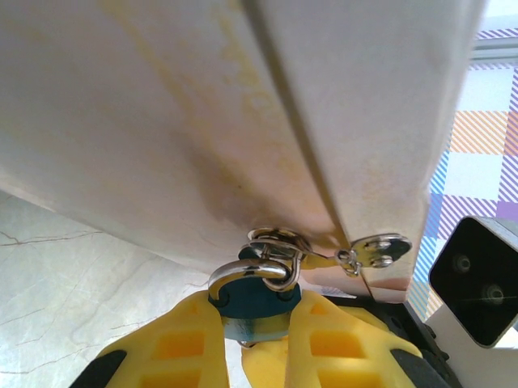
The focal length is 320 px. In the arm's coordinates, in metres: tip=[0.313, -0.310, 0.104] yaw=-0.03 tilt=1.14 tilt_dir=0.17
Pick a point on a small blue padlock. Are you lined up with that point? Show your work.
Small blue padlock: pixel (257, 299)
Going straight down, the gripper lands at: (70, 260)
Offset right in the image ≈ -0.005 m (as if seen from straight overhead; perspective puts the point's pixel right of the landing spot)
Offset up in the image ≈ 0.010 m (as if seen from straight overhead; perspective puts the point's pixel below the landing spot)
Image right, in the arm's axes = (cos(yaw), sin(yaw)) = (cos(-0.03), sin(-0.03)) = (1.000, -0.030)
Image up, in the arm's axes = (-sin(yaw), cos(yaw)) = (0.030, 1.000)
Move = offset right × image right + offset up × image up = -0.005 × (1.000, -0.030) + 0.010 × (0.030, 1.000) = (-0.005, 0.010) m
Target = tip + move = (0.313, -0.310) + (-0.005, 0.010) = (0.308, -0.300) m
Length of the move = √((-0.005)² + 0.010²) = 0.011 m
Lined up (within 0.02 m)? 0.011 < 0.02, so yes
